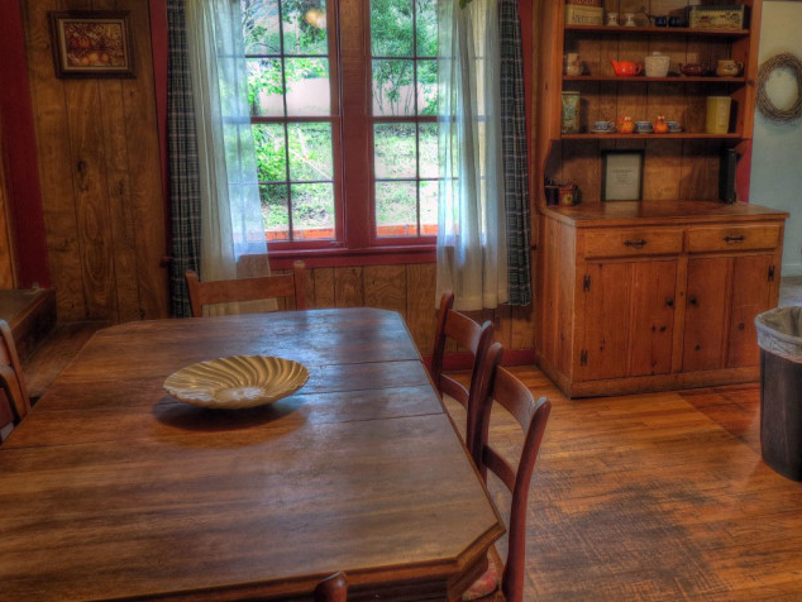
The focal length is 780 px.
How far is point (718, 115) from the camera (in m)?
4.31
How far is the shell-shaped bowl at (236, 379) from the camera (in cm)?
201.8
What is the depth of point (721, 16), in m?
4.11
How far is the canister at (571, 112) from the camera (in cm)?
407.8
